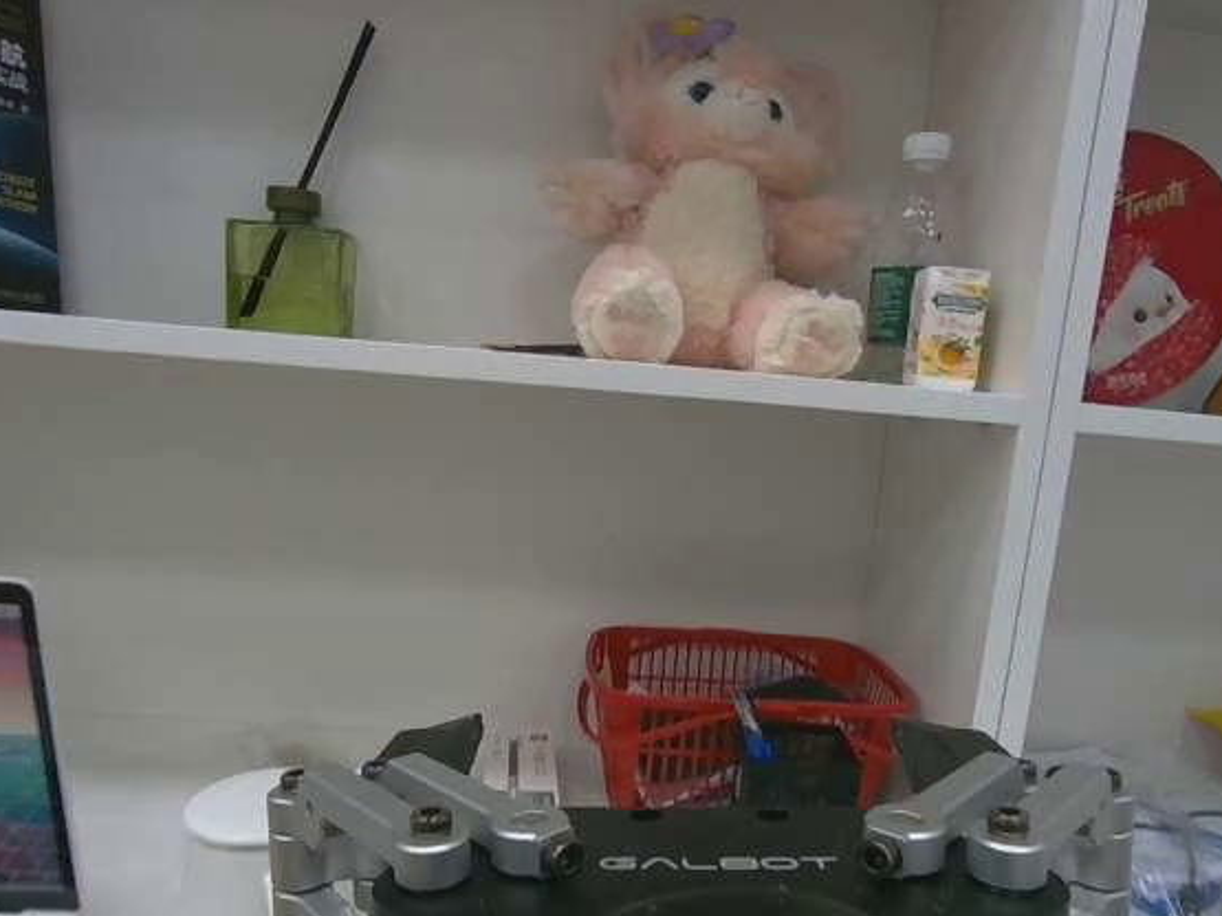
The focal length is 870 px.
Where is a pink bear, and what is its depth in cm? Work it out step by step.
Location: (723, 236)
Edges: (546, 189), (832, 199)
Size in the image = sqrt((832 - 546)^2 + (199 - 189)^2) = 286 px
Physical size: about 21.4 cm
Depth = focal length * physical size / size in the image = 870 * 21.4 / 286 = 65.1 cm
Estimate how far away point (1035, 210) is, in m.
0.533
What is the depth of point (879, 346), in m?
0.628
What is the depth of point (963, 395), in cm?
52.9
